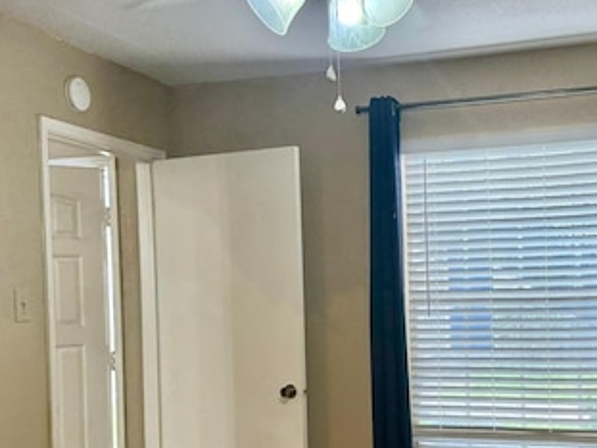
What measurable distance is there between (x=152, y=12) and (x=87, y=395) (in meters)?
2.10

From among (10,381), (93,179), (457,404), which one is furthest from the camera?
(93,179)

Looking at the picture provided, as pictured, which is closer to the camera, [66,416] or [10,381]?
[10,381]

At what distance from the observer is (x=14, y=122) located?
328cm

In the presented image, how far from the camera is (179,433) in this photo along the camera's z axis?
3.96 m

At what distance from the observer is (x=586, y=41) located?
352 centimetres

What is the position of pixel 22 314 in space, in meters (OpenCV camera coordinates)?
(-1.05, 0.35, 3.21)

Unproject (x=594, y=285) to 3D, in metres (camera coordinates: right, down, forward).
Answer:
(1.29, 0.27, 3.46)

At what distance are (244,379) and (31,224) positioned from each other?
1.17 metres

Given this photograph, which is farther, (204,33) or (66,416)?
(66,416)

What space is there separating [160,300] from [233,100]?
1.07 meters

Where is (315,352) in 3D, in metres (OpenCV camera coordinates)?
(0.09, 0.63, 3.94)

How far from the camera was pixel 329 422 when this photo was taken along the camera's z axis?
3.88m

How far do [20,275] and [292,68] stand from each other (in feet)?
5.29

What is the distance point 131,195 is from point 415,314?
1611 millimetres

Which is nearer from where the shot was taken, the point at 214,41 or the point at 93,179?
the point at 214,41

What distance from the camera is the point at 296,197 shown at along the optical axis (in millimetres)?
3743

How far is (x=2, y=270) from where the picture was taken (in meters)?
3.16

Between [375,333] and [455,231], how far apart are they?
0.60 m

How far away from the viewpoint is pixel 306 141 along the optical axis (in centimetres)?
405

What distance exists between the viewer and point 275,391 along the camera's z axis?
3717 millimetres

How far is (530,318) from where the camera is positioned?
11.7 feet

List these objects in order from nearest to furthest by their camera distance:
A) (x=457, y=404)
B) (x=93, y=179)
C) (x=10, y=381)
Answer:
1. (x=10, y=381)
2. (x=457, y=404)
3. (x=93, y=179)
